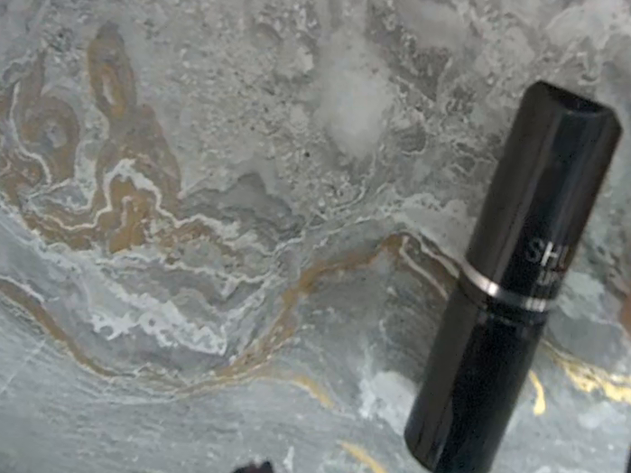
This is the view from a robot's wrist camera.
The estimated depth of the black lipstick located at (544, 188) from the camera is 4 inches.
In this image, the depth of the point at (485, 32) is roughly 4 inches.
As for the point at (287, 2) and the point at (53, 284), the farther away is the point at (53, 284).
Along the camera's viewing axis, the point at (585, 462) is 5 inches out.
